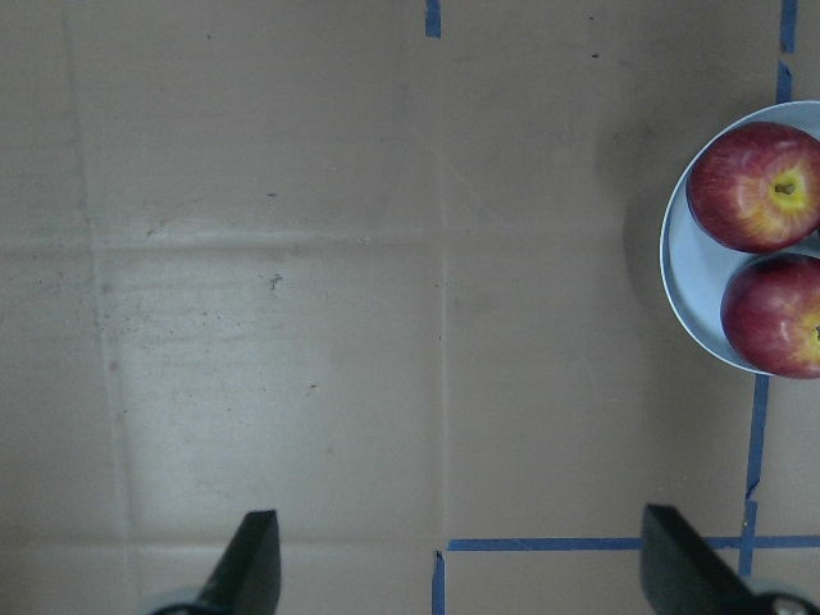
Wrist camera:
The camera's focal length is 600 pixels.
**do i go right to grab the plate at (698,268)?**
yes

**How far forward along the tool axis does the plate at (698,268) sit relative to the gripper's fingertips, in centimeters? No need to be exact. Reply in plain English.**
The remaining forward travel before the fingers are even with the plate at (698,268) is 25 centimeters.

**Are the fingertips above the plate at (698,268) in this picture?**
No.

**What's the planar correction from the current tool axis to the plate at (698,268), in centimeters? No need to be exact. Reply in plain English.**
To line the gripper up with the plate at (698,268) in its own frame, it should move 18 centimeters to the right and 6 centimeters up.

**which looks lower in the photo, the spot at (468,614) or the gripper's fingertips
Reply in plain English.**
The spot at (468,614) is lower in the photo.

